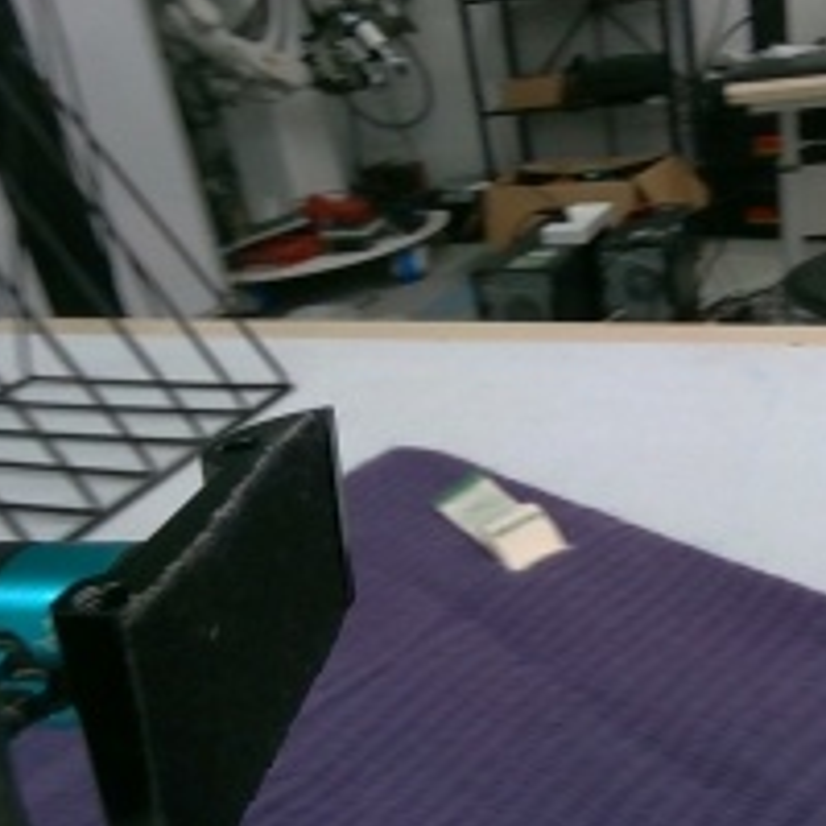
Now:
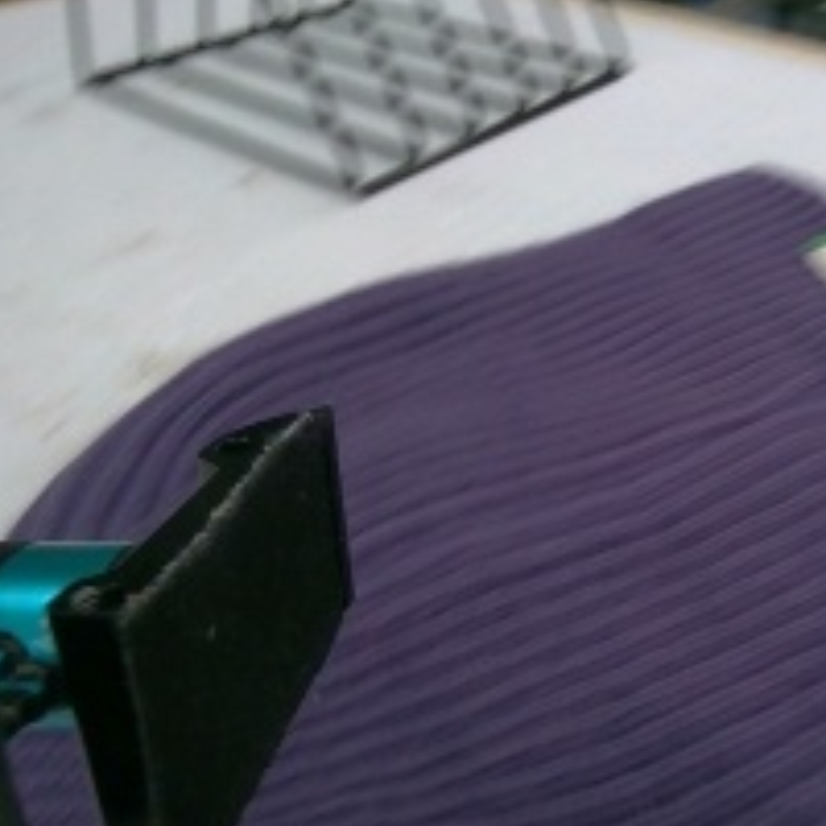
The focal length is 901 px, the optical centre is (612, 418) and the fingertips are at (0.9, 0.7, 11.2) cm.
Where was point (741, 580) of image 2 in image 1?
[387, 803]
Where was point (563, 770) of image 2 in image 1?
out of view
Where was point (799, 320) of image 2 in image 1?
[429, 568]
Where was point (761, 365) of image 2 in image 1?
[400, 615]
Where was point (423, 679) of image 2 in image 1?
out of view
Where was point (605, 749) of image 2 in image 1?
out of view
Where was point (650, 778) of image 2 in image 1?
out of view
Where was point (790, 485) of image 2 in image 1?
[424, 708]
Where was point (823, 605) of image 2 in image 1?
[457, 800]
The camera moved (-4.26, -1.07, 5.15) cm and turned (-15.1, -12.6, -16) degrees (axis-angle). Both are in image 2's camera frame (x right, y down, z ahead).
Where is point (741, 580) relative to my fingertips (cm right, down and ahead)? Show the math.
Match in image 1: (387, 803)
Lens distortion: small
Corrected for the turn = (387, 803) rotated by (15.1, 12.6, 16) degrees = (540, 497)
Parallax in x = 540 − 741 = -201 px
Pixels from centre = 540 − 612 = -72 px
Depth = (focal length × move right − pixels from centre × move ahead) / parallax = (901 × (-4.26) − (-72) × 5.15) / (-201) = (-3838.26 − (-370.8)) / (-201) = -3467.46 / (-201) = 17.3 cm
Right of the camera = (x − centre x) × depth / focal length = (741 − 612) × 17.3 / 901 = 2.5 cm
Down from the camera = (y − centre y) × depth / focal length = (580 − 418) × 17.3 / 901 = 3.1 cm
Offset = (right, down, depth) − fingertips = (2.5, 3.1, 17.3) − (0.9, 0.7, 11.2) = (1.6, 2.4, 6.1) cm
Between the fingers? no
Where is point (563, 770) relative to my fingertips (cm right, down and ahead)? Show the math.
Match in image 1: out of view, so can't triangulate
Depth ≈ 14.5 cm
Right of the camera = (x − centre x) × depth / focal length = (563 − 612) × 14.5 / 901 = -0.8 cm
Down from the camera = (y − centre y) × depth / focal length = (770 − 418) × 14.5 / 901 = 5.7 cm
Offset = (right, down, depth) − fingertips = (-0.8, 5.7, 14.5) − (0.9, 0.7, 11.2) = (-1.7, 5.0, 3.3) cm
Between the fingers? no
